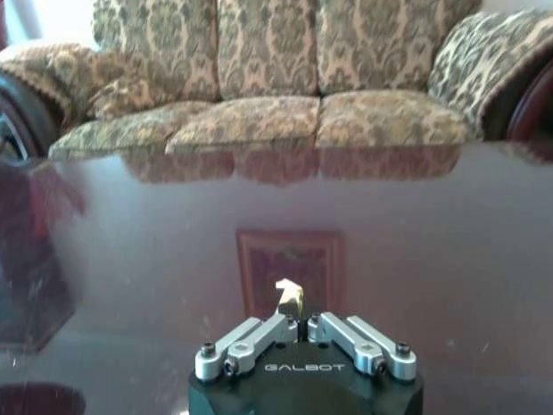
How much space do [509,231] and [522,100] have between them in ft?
2.435

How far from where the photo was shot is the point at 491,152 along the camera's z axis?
0.541 meters

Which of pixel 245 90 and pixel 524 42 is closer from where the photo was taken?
pixel 524 42

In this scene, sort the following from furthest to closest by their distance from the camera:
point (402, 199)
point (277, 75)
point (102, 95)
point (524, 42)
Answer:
point (277, 75)
point (102, 95)
point (524, 42)
point (402, 199)

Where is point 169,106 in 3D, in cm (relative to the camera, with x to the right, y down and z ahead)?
(-53.0, -37.6, 145.8)

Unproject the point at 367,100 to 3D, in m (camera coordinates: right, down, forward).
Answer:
(0.390, -0.342, 1.237)

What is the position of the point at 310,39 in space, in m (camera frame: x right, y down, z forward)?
(0.176, -0.640, 1.486)

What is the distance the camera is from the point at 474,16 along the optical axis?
4.145 feet

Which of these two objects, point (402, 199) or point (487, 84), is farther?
point (487, 84)

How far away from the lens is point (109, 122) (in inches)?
48.62

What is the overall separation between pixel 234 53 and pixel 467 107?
1114mm

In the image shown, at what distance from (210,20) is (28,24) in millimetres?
1494

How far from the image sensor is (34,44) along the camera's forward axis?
1.694 meters

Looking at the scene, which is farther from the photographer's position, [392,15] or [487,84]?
[392,15]

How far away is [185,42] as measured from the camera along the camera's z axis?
158.3cm

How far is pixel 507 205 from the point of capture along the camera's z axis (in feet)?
1.288

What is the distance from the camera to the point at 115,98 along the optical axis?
132.3cm

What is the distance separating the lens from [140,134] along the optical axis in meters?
1.139

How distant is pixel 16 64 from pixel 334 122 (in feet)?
4.330

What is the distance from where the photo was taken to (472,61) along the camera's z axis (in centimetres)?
103.6

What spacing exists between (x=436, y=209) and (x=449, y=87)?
969 mm

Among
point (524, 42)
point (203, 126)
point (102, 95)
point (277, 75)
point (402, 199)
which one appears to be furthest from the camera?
point (277, 75)

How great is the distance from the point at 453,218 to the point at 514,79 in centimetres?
71.9
